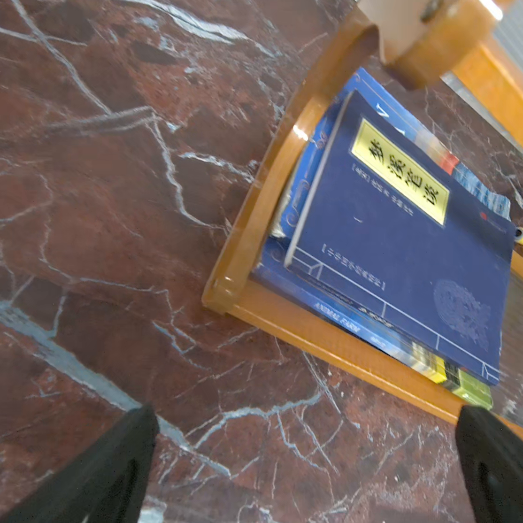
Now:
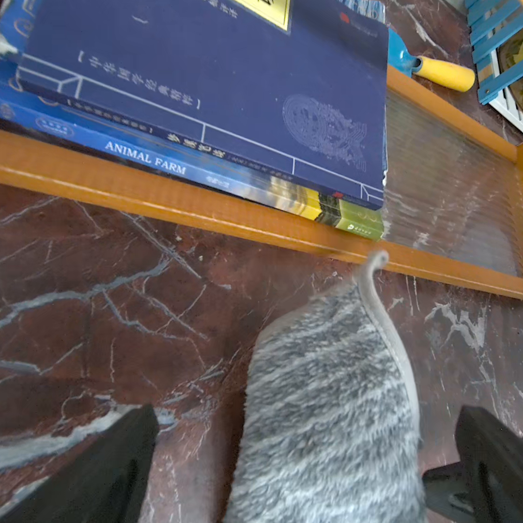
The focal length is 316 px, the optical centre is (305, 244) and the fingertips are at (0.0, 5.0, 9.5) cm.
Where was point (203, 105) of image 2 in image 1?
[386, 287]
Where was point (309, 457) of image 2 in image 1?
out of view
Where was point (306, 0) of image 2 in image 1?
[457, 200]
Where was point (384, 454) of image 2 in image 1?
out of view
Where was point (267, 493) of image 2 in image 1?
out of view
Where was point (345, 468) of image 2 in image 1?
out of view
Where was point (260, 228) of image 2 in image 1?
[399, 385]
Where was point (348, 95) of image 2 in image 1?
[479, 281]
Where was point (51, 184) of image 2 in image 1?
[277, 329]
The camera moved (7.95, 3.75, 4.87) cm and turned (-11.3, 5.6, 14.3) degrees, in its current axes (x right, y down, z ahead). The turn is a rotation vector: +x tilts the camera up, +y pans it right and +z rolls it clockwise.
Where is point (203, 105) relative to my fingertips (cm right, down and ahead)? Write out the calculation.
In image 1: (386, 287)
Lens distortion: small
Corrected for the turn = (386, 287) rotated by (11.3, -5.6, -14.3) degrees = (354, 208)
Shift in x = 354 − 203 = 151 px
Pixels from centre = 354 − 305 = 49 px
Depth = (focal length × move right − pixels from centre × move ahead) / shift = (316 × 7.95 − 49 × 4.87) / 151 = (2512.2 − 238.63) / 151 = 2273.57 / 151 = 15.1 cm
Right of the camera ≈ -4.9 cm
Down from the camera ≈ -6.2 cm
Offset = (right, down, depth) − fingertips = (-4.9, -6.2, 15.1) − (0.0, 5.0, 9.5) = (-4.9, -11.2, 5.6) cm
Between the fingers? no
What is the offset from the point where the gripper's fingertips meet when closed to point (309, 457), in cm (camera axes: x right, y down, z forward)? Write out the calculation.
In image 1: out of view, so can't triangulate
Estimated depth ≈ 13.5 cm
Right of the camera ≈ 0.1 cm
Down from the camera ≈ 8.5 cm
Offset = (right, down, depth) − fingertips = (0.1, 8.5, 13.5) − (0.0, 5.0, 9.5) = (0.1, 3.5, 4.0) cm
Between the fingers? no
